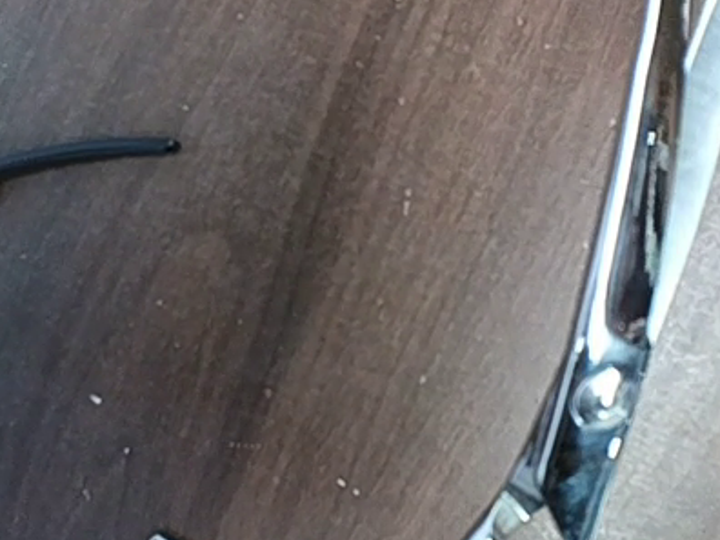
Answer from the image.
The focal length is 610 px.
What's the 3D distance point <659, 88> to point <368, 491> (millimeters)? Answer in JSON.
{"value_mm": 156}
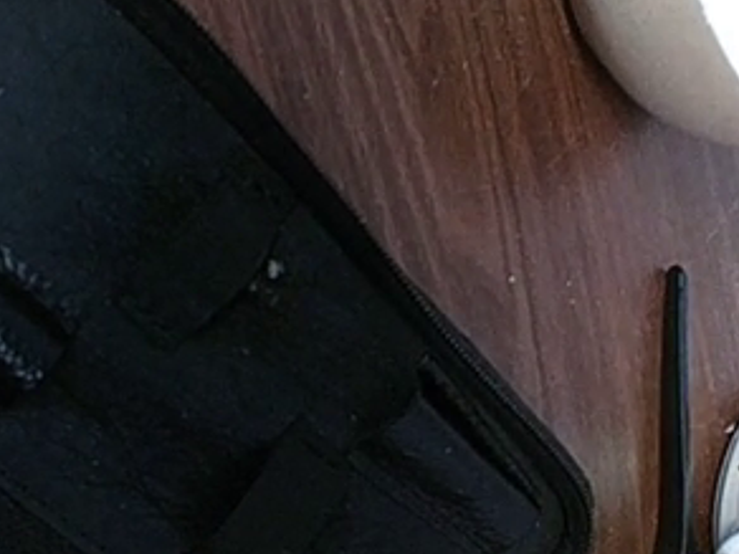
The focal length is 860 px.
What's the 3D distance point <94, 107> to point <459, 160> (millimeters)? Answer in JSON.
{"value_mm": 104}
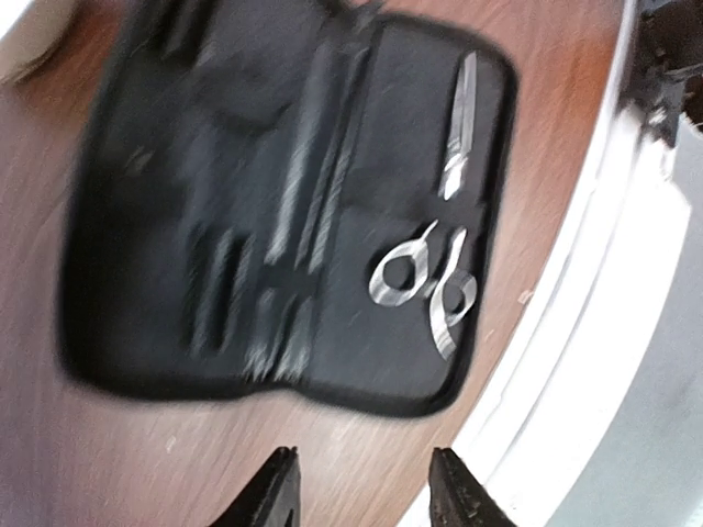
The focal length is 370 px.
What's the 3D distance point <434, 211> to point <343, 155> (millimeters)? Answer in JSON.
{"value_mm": 54}
